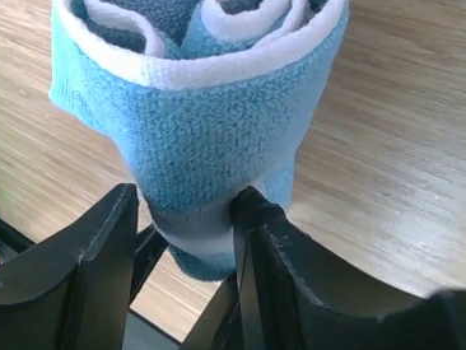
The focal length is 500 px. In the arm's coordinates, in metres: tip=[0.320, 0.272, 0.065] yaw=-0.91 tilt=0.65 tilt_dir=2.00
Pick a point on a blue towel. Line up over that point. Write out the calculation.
Blue towel: pixel (200, 9)
Going straight down, the gripper lands at: (183, 189)
Gap right in the picture ≈ 0.003 m
Gap up in the picture ≈ 0.060 m
Picture right, in the arm's axes = (cos(yaw), sin(yaw)) = (cos(-0.91), sin(-0.91)) = (0.614, -0.790)
Picture up, in the arm's axes = (-sin(yaw), cos(yaw)) = (0.790, 0.614)
Move = gap right · picture right + gap up · picture up = 0.003 · (0.614, -0.790) + 0.060 · (0.790, 0.614) = (0.049, 0.034) m
Goal = tip + move = (0.320, 0.272) + (0.049, 0.034) = (0.369, 0.306) m
Distance to move = √(0.049² + 0.034²) = 0.060 m
Lined up before the move (within 0.02 m)? 0.060 ≥ 0.02, so no
